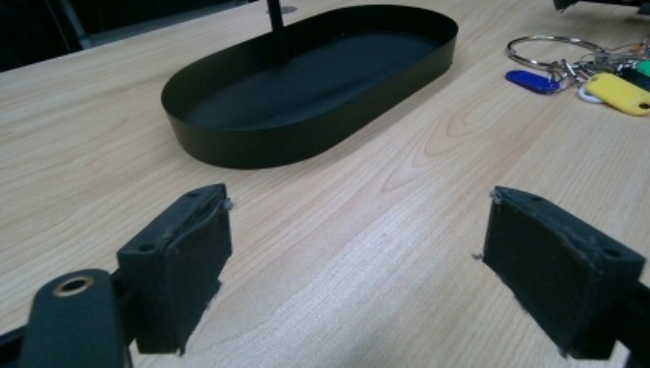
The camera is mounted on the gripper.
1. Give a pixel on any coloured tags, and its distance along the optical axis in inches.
(618, 92), 9.9 inches
